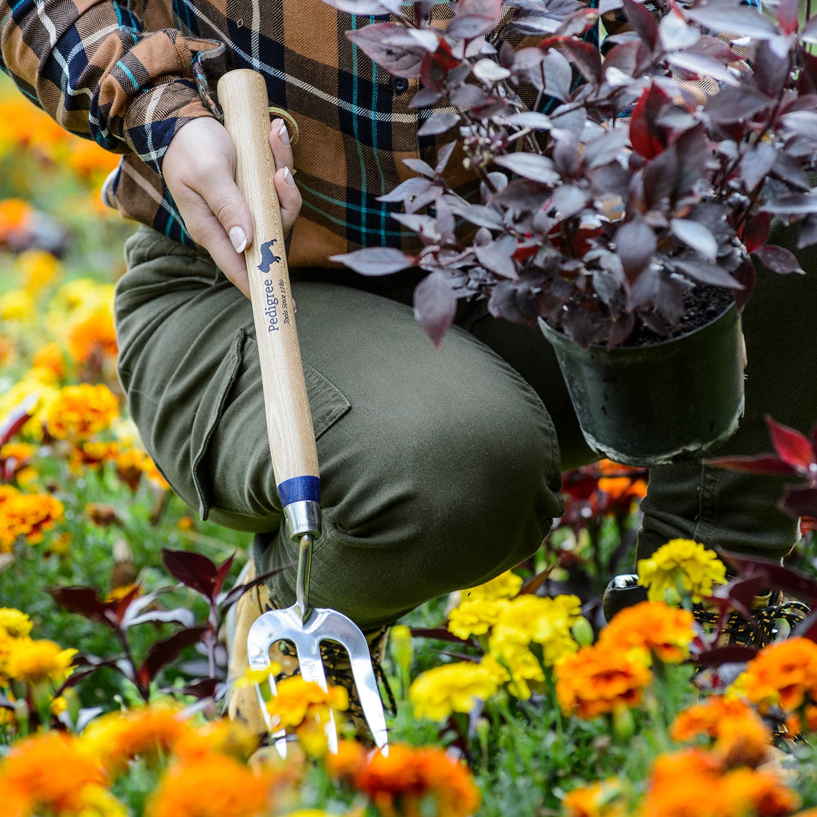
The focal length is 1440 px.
Question: Please check if the stainless steel fork head's width goes beyond 12 centimetres. True or false?
Answer: false

Question: dist the stainless steel fork head near x=314, y=664 to the wooden hand fork near x=286, y=416? Round it. Spell it out.
Answer: seventeen centimetres

Question: Measure the wooden hand fork for me, longest side. Round it. Spell it out.
Answer: forty-seven centimetres

